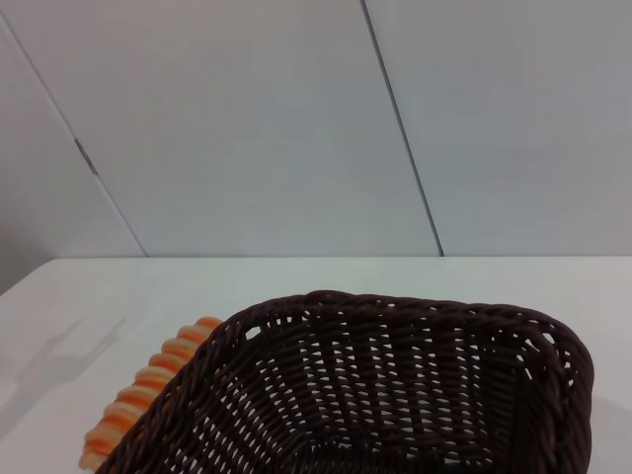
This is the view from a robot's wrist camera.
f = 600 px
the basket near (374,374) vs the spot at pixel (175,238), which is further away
spot at pixel (175,238)
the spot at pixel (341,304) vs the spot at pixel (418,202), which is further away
spot at pixel (418,202)
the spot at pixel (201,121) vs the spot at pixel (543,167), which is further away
spot at pixel (201,121)
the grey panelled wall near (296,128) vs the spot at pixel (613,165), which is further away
grey panelled wall near (296,128)
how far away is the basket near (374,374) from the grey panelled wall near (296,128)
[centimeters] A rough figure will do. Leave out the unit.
21
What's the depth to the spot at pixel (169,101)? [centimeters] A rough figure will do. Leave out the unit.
49
